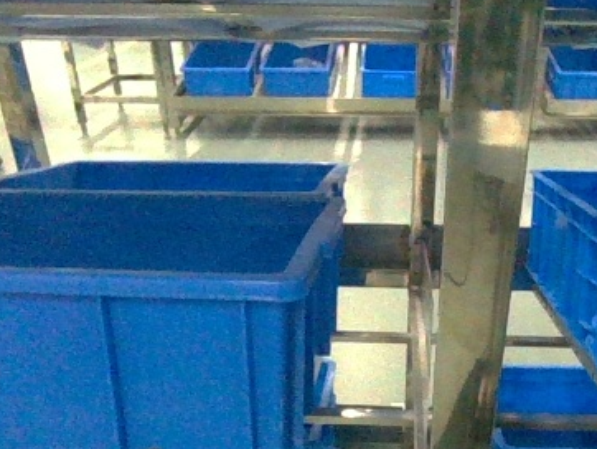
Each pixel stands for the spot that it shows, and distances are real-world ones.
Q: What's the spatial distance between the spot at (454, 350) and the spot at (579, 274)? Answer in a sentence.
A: Measured in 3D, the distance from the spot at (454, 350) to the spot at (579, 274) is 46.6 centimetres.
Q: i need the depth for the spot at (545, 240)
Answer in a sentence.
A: Relative to the camera, the spot at (545, 240) sits at a depth of 95.3 centimetres.
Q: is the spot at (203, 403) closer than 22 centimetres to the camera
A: nope
